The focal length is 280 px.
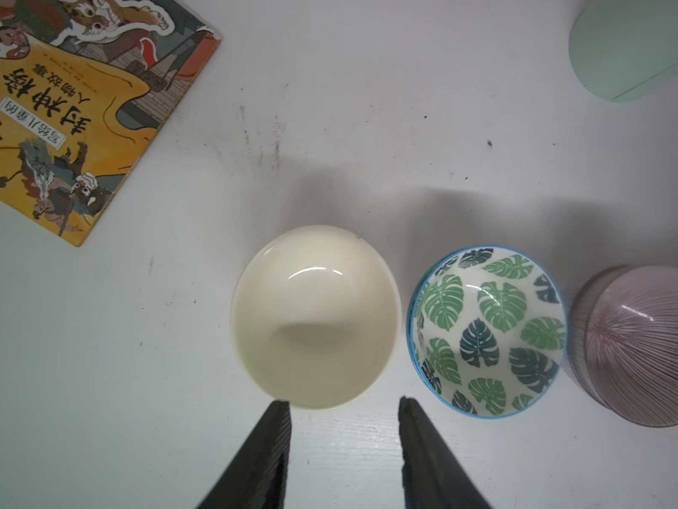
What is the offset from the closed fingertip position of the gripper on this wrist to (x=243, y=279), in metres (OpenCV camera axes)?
(-0.065, -0.034, 0.095)

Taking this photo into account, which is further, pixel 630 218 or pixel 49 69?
pixel 630 218

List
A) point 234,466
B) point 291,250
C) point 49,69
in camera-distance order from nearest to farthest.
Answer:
point 234,466 < point 291,250 < point 49,69

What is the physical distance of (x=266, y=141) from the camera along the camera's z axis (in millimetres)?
279

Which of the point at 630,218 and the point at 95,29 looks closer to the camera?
the point at 95,29

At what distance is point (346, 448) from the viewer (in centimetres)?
27.4

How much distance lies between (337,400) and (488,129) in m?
0.276

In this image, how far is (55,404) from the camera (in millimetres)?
267

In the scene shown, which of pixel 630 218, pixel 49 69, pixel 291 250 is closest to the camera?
pixel 291 250

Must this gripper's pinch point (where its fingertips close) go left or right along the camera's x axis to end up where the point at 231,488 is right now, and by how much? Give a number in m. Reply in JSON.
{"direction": "left", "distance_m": 0.025}

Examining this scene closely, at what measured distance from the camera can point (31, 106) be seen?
0.852ft

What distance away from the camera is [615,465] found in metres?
0.280

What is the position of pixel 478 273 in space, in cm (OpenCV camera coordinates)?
(12.1, 1.6, 24.6)

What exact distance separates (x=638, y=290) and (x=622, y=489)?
20.3 centimetres

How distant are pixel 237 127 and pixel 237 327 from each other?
183 mm

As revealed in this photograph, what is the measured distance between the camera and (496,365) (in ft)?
0.799

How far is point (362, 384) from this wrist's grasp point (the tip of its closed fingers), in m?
0.101

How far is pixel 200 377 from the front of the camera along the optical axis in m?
0.272

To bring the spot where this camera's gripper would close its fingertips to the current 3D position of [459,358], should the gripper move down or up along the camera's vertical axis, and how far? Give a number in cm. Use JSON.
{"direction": "down", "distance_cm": 3.7}

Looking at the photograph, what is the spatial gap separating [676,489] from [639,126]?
1.141 feet

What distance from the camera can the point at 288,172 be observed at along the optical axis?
27.9 centimetres

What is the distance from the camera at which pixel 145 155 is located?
0.904 ft

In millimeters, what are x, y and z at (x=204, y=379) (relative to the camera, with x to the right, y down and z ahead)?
(-126, 110, 272)

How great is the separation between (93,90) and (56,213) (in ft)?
0.365

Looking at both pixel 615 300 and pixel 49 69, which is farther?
pixel 49 69

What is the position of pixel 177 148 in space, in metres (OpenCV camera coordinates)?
(-0.155, -0.095, 0.277)

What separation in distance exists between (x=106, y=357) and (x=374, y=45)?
0.380 m
